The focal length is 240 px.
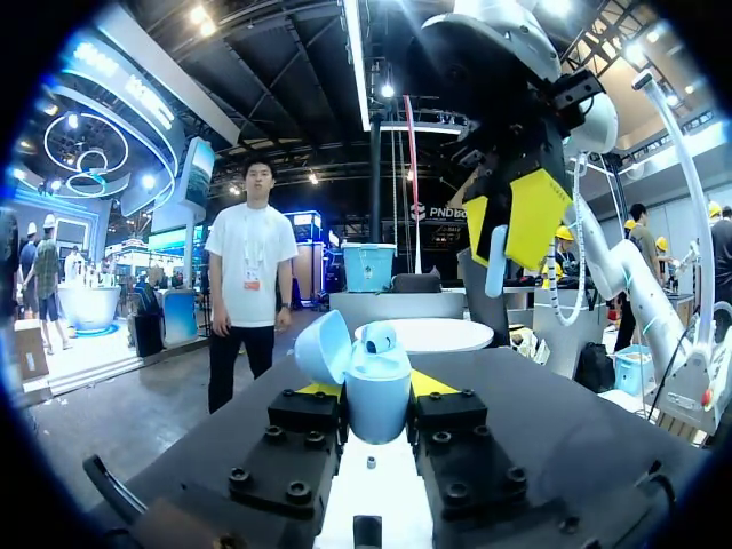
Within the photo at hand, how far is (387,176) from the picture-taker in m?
4.96

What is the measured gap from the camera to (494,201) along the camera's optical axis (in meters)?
0.11

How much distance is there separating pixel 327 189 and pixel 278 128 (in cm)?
205.9

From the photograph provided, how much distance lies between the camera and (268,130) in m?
4.18

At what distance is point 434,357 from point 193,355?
2.93 metres

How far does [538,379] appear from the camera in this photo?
39.7cm

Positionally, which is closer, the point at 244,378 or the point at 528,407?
the point at 528,407

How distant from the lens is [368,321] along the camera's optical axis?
1.38 metres

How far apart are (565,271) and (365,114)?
9.731 feet

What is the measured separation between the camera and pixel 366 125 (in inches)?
108.65

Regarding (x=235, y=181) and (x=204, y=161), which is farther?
(x=235, y=181)

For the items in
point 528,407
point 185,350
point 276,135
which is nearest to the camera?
point 528,407

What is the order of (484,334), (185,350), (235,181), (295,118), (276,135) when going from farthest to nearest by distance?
(235,181) → (276,135) → (295,118) → (185,350) → (484,334)

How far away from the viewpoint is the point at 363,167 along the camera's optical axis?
17.690 feet

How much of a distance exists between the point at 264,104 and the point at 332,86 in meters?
1.43

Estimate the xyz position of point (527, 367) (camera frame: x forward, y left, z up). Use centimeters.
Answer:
(46.8, -36.1, -21.0)

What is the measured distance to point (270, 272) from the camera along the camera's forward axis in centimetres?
112.6

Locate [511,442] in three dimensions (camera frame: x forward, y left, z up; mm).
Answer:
(223, -175, -210)

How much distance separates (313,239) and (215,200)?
3189 millimetres

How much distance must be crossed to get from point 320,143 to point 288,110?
4.433ft

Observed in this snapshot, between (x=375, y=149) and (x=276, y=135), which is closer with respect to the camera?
(x=375, y=149)

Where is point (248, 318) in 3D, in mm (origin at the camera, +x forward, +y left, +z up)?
(1043, 622, -187)

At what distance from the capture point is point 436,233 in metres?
5.43
